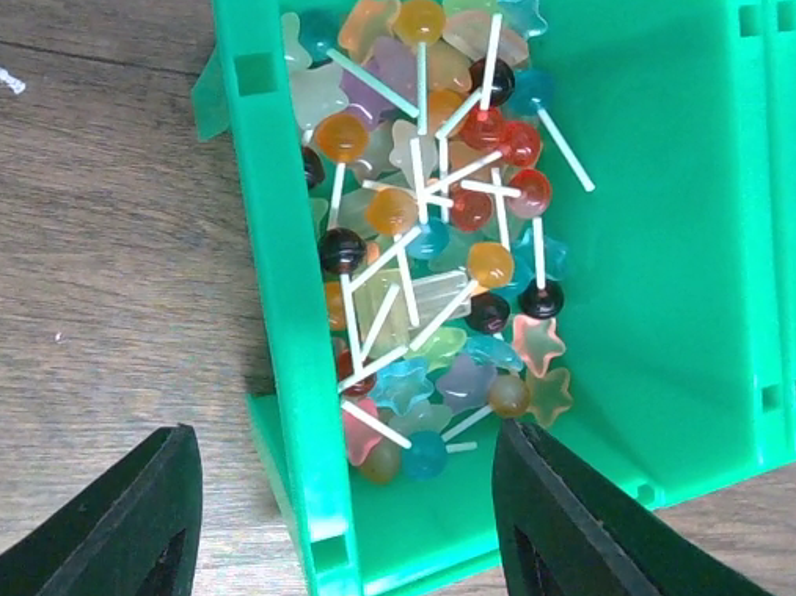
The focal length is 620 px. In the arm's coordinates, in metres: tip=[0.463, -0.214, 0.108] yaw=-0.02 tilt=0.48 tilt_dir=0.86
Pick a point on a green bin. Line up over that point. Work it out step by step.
Green bin: at (653, 167)
Spot straight below the gripper: (318, 420)
Offset right in the picture ~ 0.098 m
Offset up in the picture ~ 0.047 m
Picture right, in the arm's axes = (cos(yaw), sin(yaw)) = (cos(-0.02), sin(-0.02)) = (1.000, -0.020)
Picture up, in the arm's axes = (-sin(yaw), cos(yaw)) = (0.020, 1.000)
Move = offset right * picture right + offset up * picture up = 0.098 * (1.000, -0.020) + 0.047 * (0.020, 1.000) = (0.099, 0.045) m
New position = tip + move = (0.463, -0.214) + (0.099, 0.045) = (0.562, -0.169) m
Distance to move = sqrt(0.099**2 + 0.045**2) = 0.109 m
Lined up before the move (within 0.02 m)? 0.109 >= 0.02, so no
